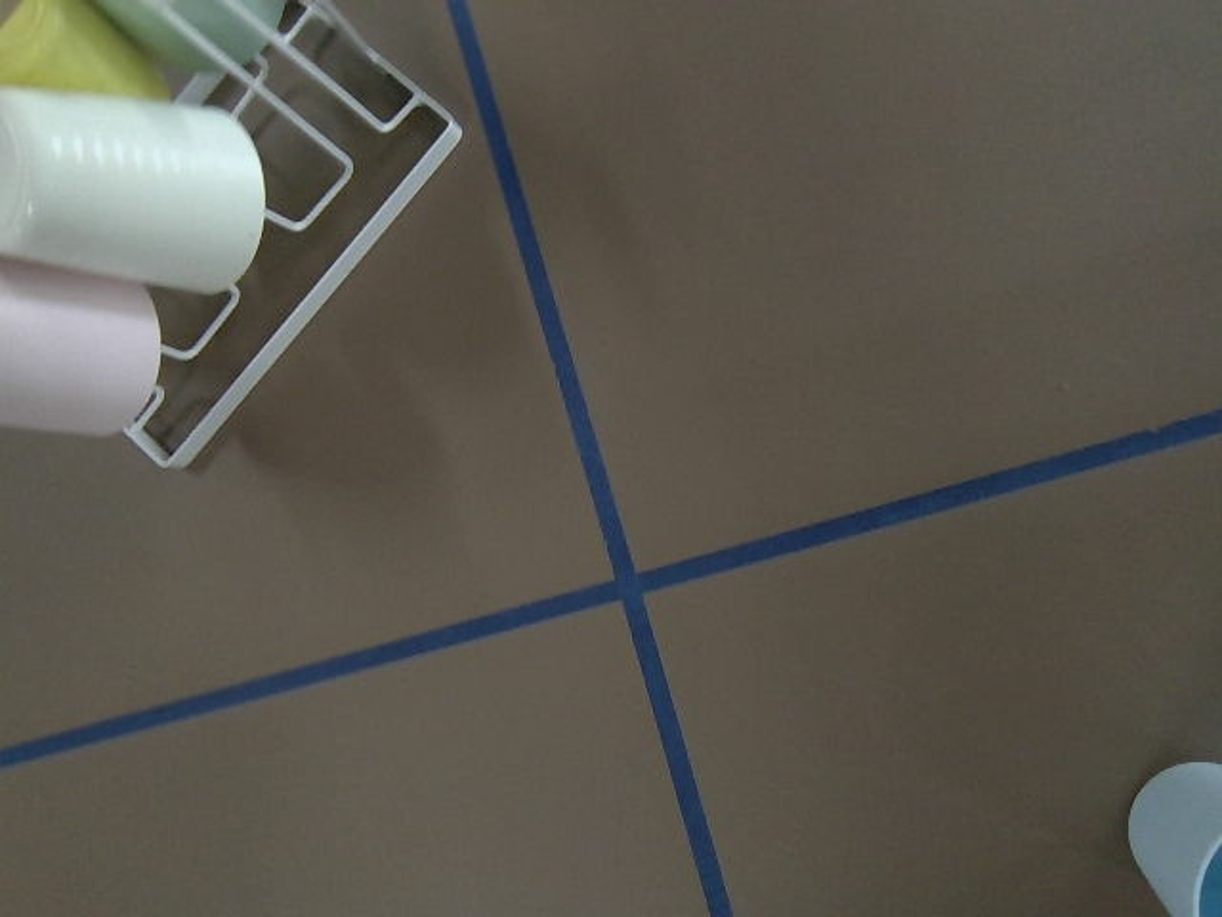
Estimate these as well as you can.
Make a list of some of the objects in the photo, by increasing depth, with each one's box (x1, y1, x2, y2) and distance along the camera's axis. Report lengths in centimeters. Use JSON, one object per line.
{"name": "yellow cup", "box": [0, 0, 170, 99], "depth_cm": 30.9}
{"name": "white cup", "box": [0, 88, 265, 294], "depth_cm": 31.9}
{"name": "white cup", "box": [1128, 762, 1222, 917], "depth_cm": 33.4}
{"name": "white cup", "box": [0, 260, 160, 436], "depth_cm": 33.7}
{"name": "white dish rack", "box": [126, 0, 462, 468], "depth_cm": 45.3}

